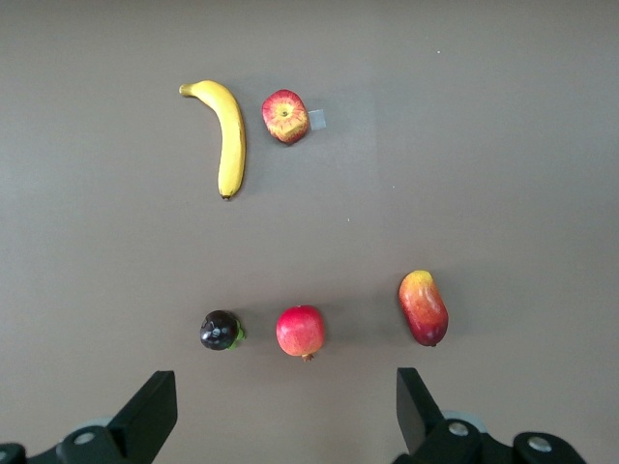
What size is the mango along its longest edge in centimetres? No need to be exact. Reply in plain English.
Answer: The longest side of the mango is approximately 11 cm.
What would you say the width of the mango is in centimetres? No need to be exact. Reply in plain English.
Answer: The mango has a width of 6 cm.
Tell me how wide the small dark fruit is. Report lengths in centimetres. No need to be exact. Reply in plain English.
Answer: To fit around the small dark fruit, the fingers should spread 7 cm.
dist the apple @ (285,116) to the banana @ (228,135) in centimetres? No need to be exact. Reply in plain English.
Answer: Between the apple and the banana, the distance is 10 cm.
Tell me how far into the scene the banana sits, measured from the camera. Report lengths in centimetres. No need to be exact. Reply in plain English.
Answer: The banana appears at a camera distance of 57 cm.
